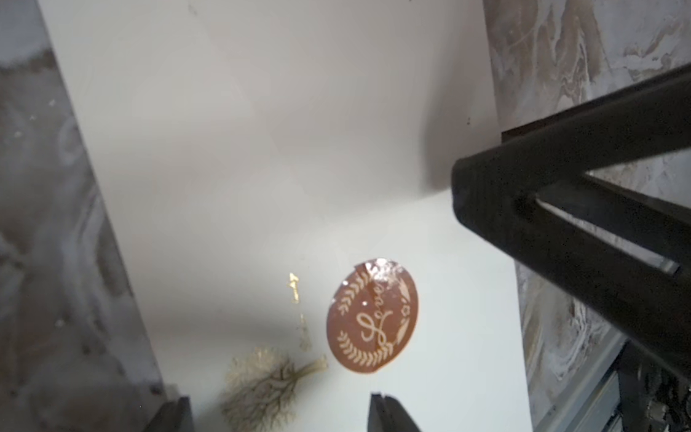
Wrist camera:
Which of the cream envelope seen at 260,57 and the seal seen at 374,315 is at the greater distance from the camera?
seal

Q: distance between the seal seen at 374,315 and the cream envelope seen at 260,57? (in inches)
3.1

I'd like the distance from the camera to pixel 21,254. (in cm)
6.9

